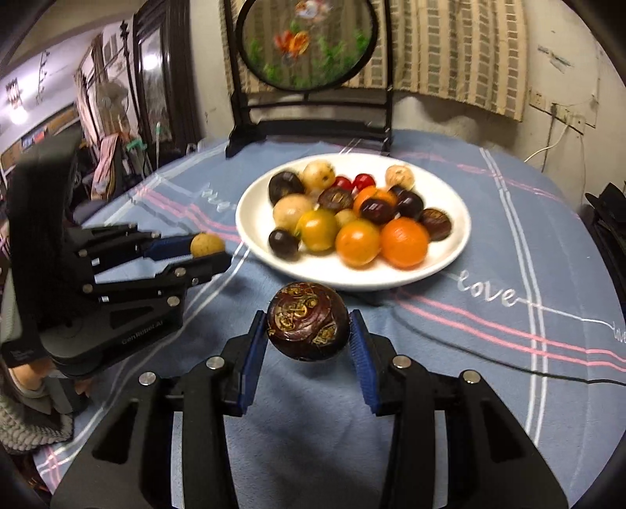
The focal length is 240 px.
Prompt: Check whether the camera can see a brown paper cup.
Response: No

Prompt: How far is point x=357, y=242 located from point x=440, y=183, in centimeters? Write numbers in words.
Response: Seventeen centimetres

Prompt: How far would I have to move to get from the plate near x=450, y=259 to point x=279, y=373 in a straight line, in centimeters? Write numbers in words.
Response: Sixteen centimetres

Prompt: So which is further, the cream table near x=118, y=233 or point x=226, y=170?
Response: No cream table in this image

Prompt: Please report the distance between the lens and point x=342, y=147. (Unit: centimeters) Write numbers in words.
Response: Forty-seven centimetres

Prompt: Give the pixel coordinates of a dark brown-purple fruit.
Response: x=308, y=327

